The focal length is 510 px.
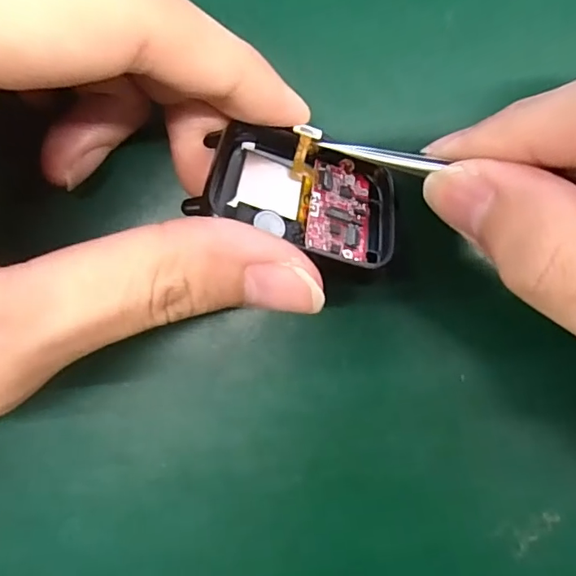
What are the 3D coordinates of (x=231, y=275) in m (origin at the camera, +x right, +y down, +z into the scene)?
(-0.011, -0.002, 0.097)

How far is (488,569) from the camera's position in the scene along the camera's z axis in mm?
135

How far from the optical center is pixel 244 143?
12.5 centimetres

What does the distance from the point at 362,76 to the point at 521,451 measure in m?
0.106

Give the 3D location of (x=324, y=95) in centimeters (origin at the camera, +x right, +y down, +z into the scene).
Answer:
(0.9, -5.0, 13.3)

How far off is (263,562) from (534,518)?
0.237 feet

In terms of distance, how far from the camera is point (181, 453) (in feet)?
0.446

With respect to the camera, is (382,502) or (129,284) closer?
(129,284)

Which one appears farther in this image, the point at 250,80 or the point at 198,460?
the point at 198,460

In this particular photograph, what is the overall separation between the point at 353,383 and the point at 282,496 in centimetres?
3.5

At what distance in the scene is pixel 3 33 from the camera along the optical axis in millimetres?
74

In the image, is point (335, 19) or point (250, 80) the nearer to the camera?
point (250, 80)

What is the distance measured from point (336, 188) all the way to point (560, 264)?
0.174 feet

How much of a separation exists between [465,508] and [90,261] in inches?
4.42

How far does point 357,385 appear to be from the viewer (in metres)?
0.137

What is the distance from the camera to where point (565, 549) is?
0.438 ft

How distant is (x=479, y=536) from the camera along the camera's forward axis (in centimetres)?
13.5

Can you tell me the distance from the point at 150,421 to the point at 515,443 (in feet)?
0.313

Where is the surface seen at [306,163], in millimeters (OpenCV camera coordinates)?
(4, -30, 122)

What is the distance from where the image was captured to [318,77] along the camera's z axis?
0.435 ft

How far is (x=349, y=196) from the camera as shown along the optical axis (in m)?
0.123
